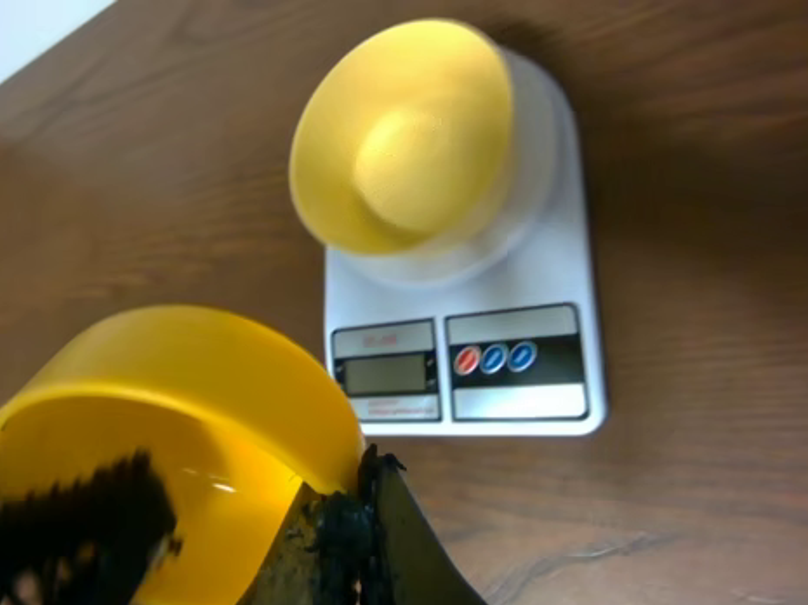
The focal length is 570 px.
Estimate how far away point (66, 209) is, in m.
0.59
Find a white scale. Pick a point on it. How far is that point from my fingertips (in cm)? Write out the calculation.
Where the fingertips would meet: pixel (334, 517), depth ≈ 9.5 cm
White scale: pixel (466, 348), depth ≈ 29.2 cm
Forward = object depth - fingertip depth = 29.2 - 9.5 = 19.7 cm
Right of the fingertips ≈ 6.8 cm
Down from the fingertips ≈ -1.5 cm
Total distance = √(forward² + right² + down²) = √(19.7² + 6.8² + (-1.5)²) = 20.9 cm
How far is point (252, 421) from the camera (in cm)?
9.2
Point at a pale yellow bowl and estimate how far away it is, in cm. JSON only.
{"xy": [400, 150], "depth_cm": 31.6}
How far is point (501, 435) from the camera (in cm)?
29.3
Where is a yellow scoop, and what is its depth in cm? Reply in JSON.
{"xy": [179, 381], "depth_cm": 9.3}
